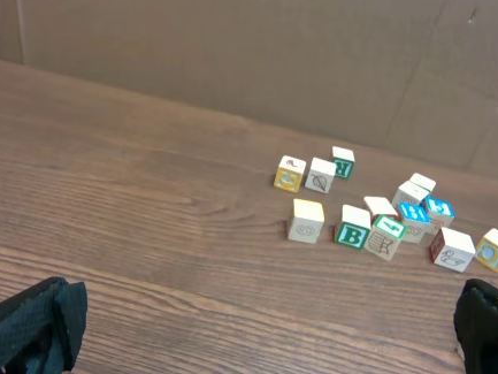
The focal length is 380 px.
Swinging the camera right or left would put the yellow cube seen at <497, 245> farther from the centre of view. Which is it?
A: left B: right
A

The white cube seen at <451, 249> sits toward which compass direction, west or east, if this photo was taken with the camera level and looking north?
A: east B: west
A

